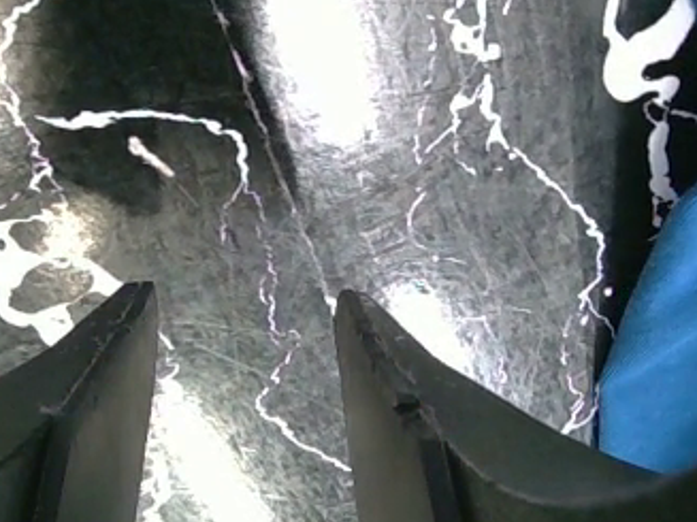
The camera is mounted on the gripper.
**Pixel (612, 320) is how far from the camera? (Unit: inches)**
8.2 in

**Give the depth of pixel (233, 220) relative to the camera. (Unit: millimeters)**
166 mm

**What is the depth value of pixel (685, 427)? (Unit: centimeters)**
21.6 cm

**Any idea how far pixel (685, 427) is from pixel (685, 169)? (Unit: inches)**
2.7 in

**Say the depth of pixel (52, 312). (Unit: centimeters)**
16.7 cm

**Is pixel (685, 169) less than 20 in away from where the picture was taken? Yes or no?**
Yes

